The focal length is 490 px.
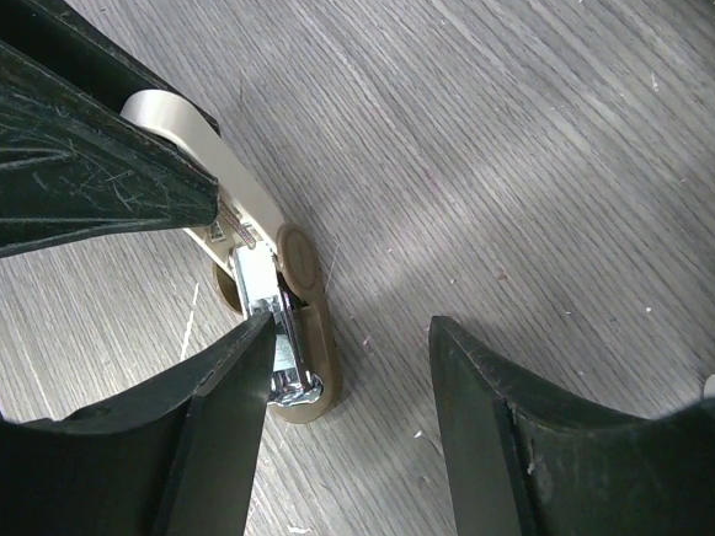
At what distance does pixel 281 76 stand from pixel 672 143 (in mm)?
134

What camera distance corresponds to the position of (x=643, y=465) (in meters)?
0.045

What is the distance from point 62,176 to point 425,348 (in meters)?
0.112

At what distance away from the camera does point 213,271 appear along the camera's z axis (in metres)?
0.163

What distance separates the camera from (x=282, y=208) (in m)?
0.180

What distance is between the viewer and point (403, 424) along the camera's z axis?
0.520ft

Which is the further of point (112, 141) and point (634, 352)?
point (634, 352)

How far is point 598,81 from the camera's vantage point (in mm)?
144

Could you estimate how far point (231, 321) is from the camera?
0.185m

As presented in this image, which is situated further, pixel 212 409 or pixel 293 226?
pixel 293 226

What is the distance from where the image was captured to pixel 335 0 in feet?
0.585

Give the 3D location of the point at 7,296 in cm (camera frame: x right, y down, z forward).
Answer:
(-16.9, 1.4, 23.1)

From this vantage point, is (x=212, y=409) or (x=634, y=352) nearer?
(x=212, y=409)

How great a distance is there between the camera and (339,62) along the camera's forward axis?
0.176 m

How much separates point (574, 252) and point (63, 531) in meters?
0.138

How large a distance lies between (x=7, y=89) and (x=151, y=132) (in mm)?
30

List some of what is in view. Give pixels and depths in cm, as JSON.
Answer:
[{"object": "stapler", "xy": [293, 337], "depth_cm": 15.9}]

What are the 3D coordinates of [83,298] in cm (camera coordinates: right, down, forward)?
(-12.2, 1.3, 21.3)
